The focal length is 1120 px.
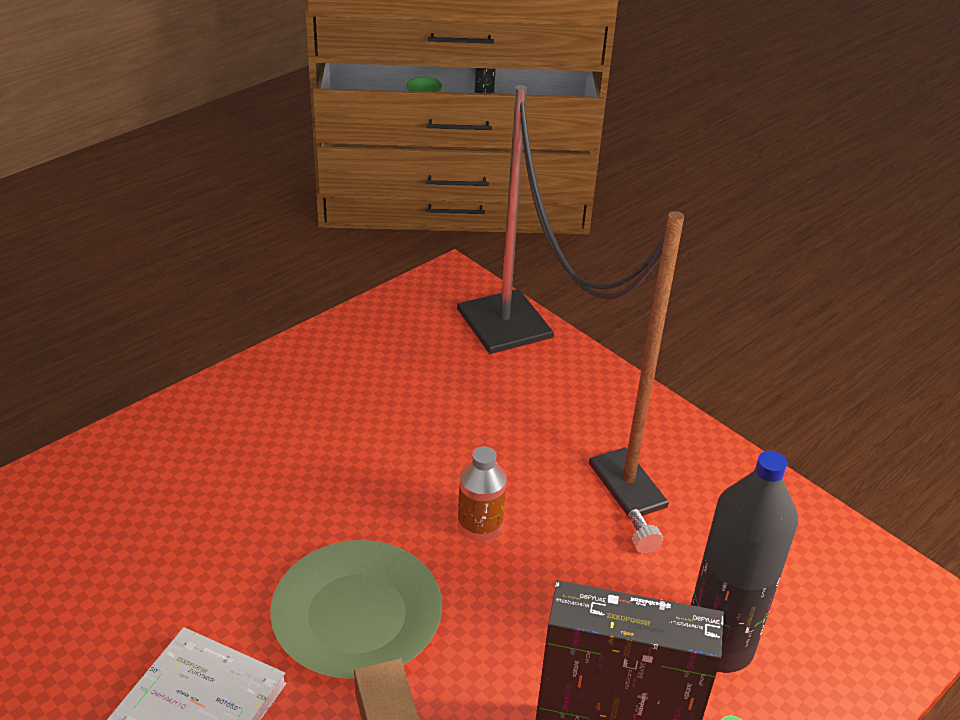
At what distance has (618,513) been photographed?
4.969 feet

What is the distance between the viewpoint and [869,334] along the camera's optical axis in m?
2.880

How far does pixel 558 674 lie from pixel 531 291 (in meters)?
1.890

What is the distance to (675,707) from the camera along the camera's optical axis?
1.136m

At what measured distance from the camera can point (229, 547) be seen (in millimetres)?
1441

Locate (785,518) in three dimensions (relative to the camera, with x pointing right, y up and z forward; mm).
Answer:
(322, -167, 1178)

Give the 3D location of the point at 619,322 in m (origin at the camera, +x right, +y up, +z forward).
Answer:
(0.359, 0.097, 2.875)

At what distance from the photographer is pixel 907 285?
305.6 cm

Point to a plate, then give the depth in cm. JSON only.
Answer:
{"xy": [355, 607], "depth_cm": 137.1}

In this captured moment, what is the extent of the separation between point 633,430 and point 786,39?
10.686 feet

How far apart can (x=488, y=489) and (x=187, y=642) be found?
40.3 centimetres

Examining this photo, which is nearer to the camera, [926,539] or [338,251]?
[926,539]

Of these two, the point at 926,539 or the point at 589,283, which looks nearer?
the point at 589,283

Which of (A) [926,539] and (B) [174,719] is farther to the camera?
(A) [926,539]

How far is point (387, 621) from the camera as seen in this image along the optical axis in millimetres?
1357

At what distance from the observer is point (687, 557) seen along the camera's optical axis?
1.460 metres

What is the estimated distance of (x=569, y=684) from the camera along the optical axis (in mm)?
1148

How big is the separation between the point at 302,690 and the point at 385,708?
0.408 ft
